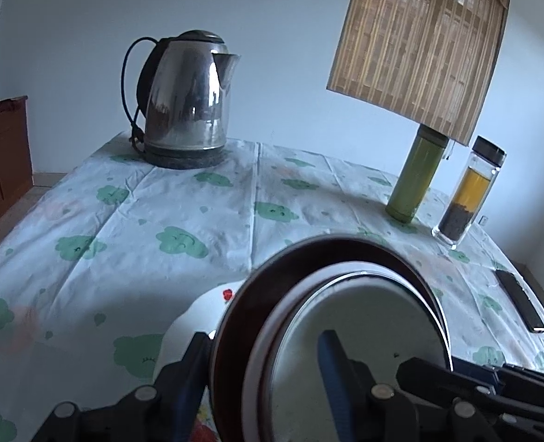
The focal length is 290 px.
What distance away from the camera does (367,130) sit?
177.2 cm

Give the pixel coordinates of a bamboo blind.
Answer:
(418,42)

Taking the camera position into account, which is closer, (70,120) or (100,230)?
(100,230)

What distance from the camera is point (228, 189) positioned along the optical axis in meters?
0.443

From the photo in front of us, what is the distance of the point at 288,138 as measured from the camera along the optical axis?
5.905 ft

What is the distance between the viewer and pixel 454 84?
155.9 cm

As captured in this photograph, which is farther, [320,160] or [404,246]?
[320,160]

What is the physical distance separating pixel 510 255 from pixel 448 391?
3.366 metres

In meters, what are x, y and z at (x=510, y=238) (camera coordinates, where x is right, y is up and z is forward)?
(2.482, -0.060, 2.190)

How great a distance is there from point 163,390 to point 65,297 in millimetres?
206

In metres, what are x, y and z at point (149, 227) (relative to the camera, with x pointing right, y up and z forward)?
(-0.147, -0.005, 0.322)

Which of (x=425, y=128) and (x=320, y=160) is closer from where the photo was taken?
(x=425, y=128)

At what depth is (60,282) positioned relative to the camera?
8.62 inches

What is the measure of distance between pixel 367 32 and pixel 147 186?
1.749 meters

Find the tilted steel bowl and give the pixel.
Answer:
[313, 390]

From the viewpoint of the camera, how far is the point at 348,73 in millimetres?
1601

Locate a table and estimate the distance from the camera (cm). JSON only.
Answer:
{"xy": [181, 209], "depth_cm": 37.0}

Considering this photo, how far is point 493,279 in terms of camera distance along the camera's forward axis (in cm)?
42.5

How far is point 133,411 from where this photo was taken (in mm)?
59

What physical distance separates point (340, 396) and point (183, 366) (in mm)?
55
